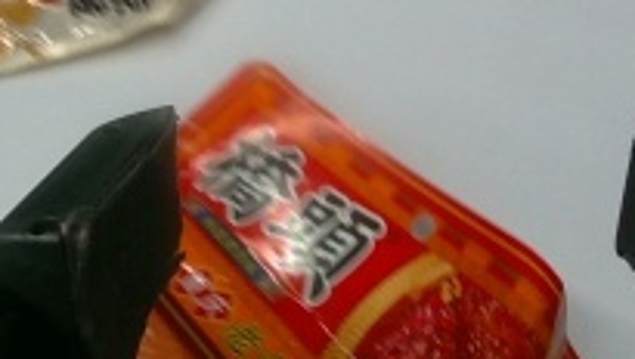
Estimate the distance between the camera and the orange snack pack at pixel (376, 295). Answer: 19.2 centimeters
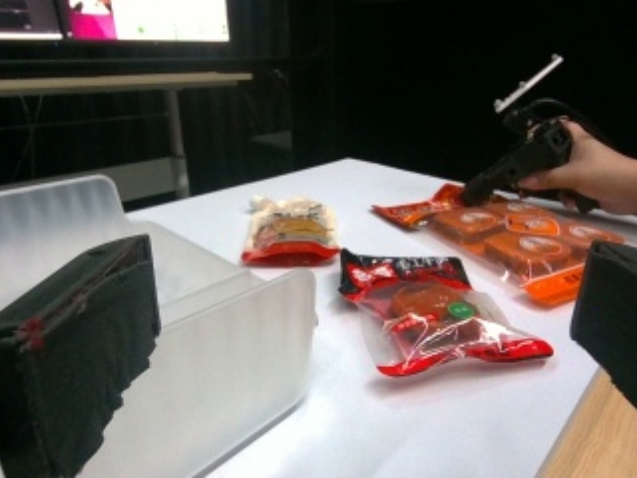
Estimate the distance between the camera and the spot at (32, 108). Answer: 167.7 centimeters
